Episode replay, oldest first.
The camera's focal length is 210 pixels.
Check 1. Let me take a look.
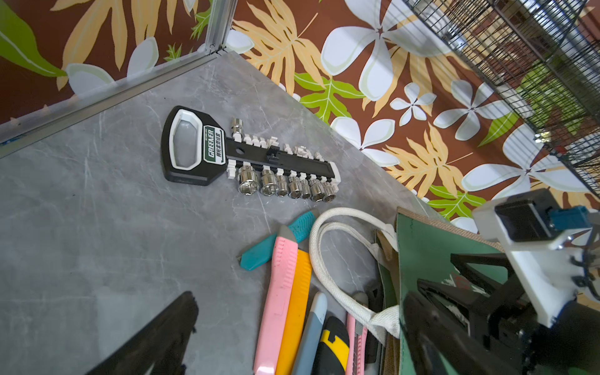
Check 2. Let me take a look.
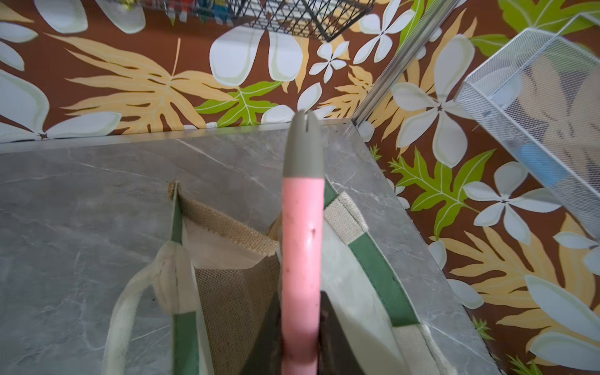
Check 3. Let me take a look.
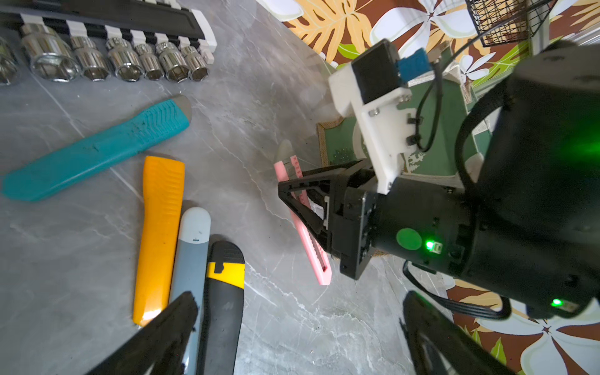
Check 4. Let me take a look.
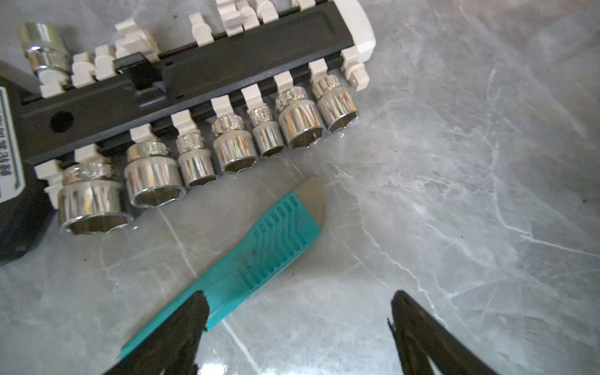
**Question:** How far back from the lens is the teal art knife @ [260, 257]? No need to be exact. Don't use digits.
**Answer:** Thirteen centimetres

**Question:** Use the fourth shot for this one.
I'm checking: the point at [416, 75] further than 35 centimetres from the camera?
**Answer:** No

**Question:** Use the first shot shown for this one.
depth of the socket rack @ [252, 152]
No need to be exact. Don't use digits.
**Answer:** Thirty-five centimetres

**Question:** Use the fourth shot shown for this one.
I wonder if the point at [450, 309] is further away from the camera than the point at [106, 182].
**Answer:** Yes

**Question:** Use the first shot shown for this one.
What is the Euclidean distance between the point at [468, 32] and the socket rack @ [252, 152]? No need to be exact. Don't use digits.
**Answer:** Forty-seven centimetres

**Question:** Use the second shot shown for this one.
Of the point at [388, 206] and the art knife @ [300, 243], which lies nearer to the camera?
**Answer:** The art knife @ [300, 243]

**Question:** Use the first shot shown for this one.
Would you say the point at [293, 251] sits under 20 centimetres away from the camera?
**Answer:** No

